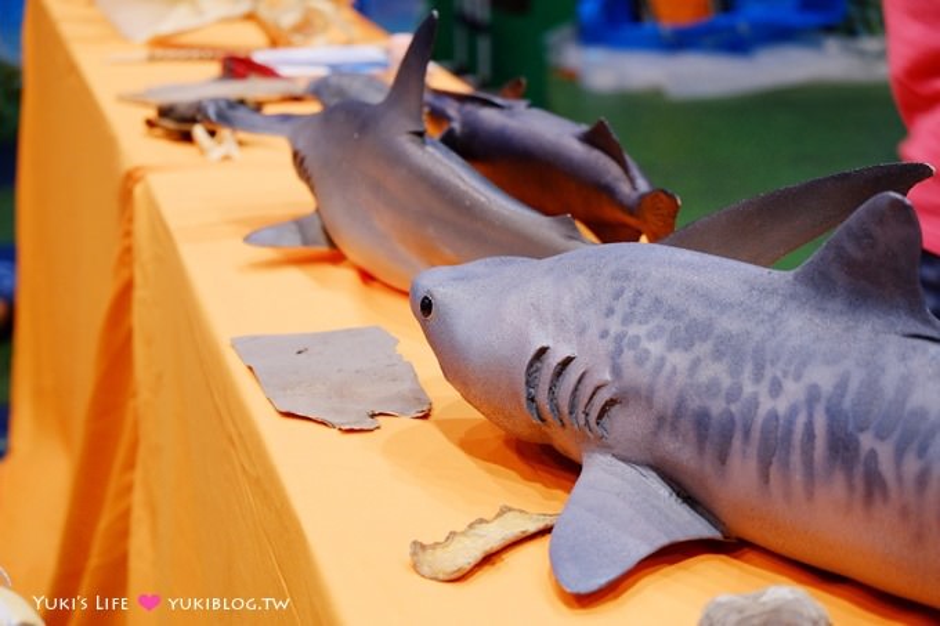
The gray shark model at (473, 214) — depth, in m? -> 1.710 m
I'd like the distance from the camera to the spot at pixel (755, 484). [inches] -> 50.9 in
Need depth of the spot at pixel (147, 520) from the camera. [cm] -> 201.9 cm
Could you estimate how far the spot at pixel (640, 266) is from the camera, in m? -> 1.391 m
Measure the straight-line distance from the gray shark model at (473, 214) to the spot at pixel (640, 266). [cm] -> 34.7 cm
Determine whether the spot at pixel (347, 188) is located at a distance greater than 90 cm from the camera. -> Yes
